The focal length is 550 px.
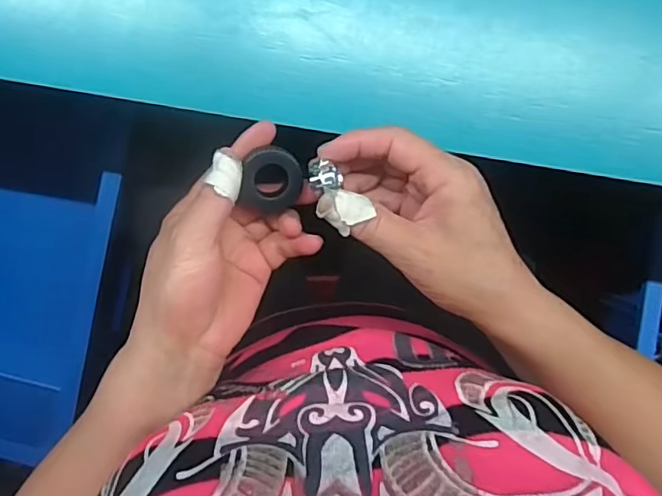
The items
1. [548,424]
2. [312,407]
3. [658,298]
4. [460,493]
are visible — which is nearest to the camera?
[460,493]

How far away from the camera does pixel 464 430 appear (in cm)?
27.4

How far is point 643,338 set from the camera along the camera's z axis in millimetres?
566

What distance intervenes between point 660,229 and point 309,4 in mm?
397

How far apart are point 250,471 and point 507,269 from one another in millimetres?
162

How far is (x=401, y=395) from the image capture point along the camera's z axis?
1.022ft

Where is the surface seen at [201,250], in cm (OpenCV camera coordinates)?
(-7.2, 0.0, 29.9)

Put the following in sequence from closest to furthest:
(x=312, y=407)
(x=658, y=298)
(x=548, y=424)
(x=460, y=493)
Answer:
1. (x=460, y=493)
2. (x=548, y=424)
3. (x=312, y=407)
4. (x=658, y=298)

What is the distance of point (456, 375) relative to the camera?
0.32 meters

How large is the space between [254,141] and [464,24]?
0.15 meters

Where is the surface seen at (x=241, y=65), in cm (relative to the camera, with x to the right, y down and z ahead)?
(-5.7, -11.5, 33.1)

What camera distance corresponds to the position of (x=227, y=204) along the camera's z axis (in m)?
0.31

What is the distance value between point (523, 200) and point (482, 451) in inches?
15.77

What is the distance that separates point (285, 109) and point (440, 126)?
3.77 inches

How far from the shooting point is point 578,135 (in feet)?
1.13

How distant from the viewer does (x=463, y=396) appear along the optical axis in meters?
0.30

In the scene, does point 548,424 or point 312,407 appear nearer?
point 548,424

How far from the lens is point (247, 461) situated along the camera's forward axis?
267 millimetres

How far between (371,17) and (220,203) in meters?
0.15

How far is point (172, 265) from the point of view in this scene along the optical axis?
292 millimetres

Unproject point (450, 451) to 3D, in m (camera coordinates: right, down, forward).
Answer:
(0.050, 0.088, 0.265)

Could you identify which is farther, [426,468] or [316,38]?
[316,38]

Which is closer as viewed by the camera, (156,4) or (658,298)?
(156,4)
